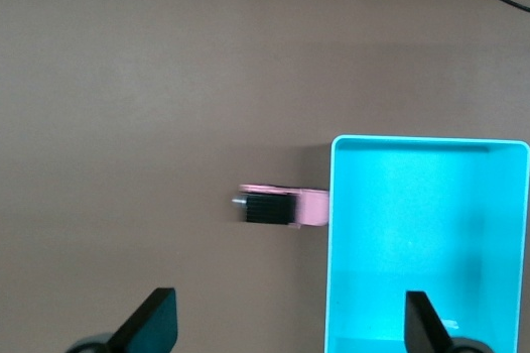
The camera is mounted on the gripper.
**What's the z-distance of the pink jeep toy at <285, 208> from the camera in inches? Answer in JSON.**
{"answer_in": 21.2}

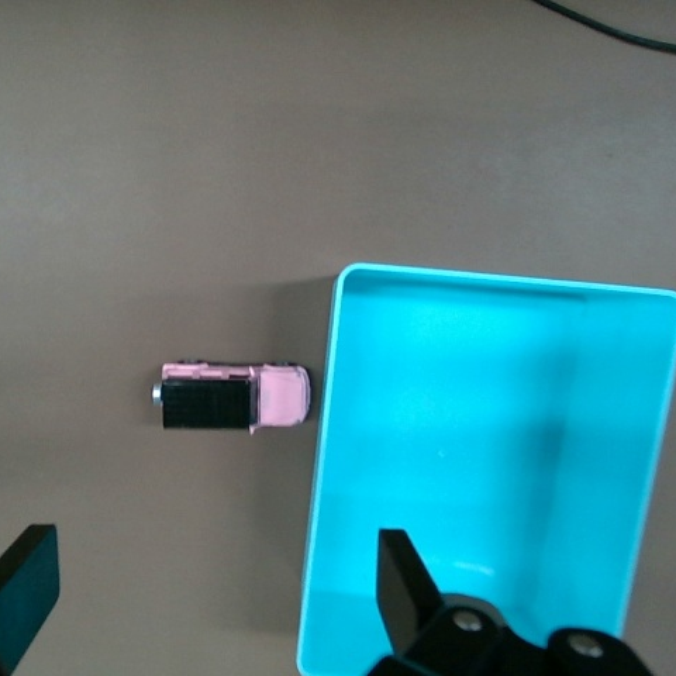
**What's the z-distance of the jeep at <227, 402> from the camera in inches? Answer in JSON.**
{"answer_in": 17.5}

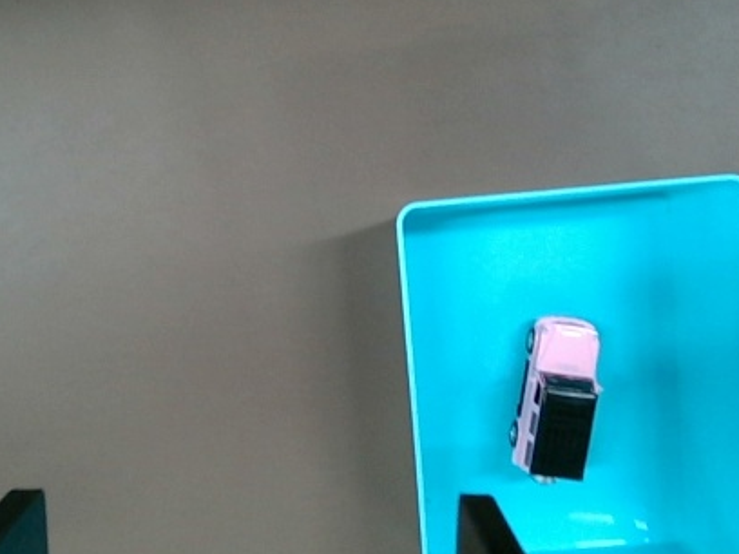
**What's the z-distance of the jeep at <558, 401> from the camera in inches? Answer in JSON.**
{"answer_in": 21.1}

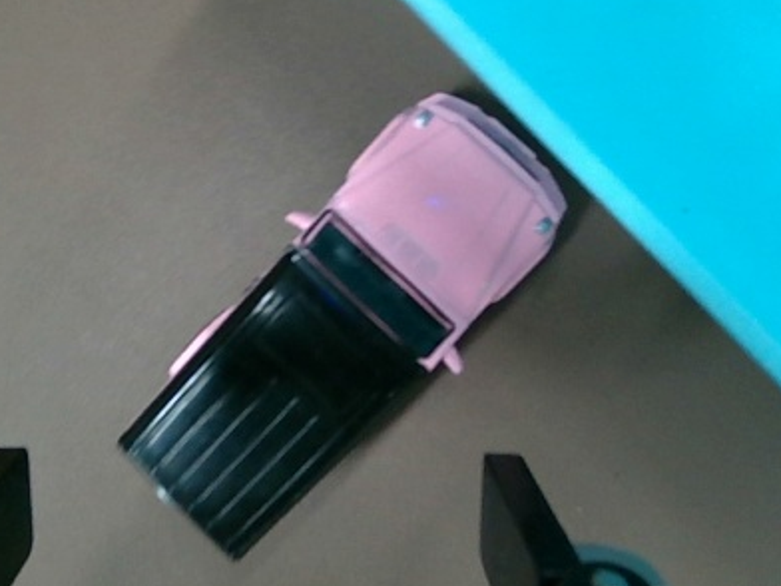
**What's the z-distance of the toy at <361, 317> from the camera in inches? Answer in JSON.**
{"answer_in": 7.2}

